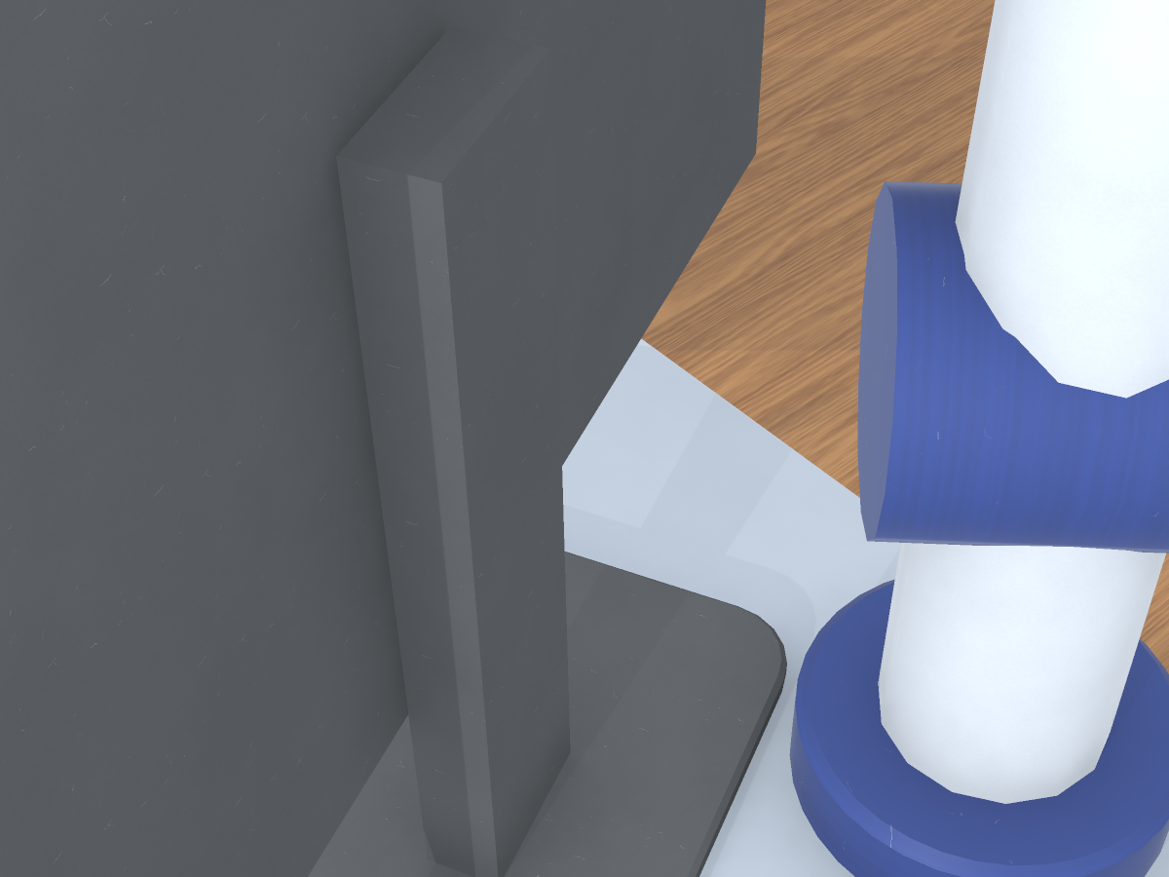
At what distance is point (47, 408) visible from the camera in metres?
0.319

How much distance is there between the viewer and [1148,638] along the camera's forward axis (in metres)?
1.802

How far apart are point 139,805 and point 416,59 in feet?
0.575

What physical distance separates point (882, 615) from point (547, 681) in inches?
4.92

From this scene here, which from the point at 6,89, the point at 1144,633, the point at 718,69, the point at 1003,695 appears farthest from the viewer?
the point at 1144,633

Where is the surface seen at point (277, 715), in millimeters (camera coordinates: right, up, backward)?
(-74, -67, -445)

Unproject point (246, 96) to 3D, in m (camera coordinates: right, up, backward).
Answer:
(-0.065, 0.065, -0.352)

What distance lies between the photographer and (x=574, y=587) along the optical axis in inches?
25.95

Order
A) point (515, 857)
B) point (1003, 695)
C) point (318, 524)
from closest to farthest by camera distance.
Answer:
1. point (318, 524)
2. point (1003, 695)
3. point (515, 857)

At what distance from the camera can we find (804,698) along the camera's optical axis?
593 millimetres

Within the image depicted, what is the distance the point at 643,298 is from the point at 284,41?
28.8 cm

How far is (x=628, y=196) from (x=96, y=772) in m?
0.285

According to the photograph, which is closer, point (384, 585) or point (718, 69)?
point (384, 585)

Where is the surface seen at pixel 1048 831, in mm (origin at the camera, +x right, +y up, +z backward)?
(140, -119, -555)

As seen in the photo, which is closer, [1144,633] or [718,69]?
[718,69]

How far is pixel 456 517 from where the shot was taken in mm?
456

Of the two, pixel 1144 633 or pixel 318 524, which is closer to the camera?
pixel 318 524

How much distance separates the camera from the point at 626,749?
0.608 meters

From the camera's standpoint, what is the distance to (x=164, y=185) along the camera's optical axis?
33.4 cm

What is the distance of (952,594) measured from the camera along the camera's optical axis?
51.3cm

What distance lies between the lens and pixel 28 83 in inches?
11.40

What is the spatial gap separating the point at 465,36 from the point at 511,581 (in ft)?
0.500
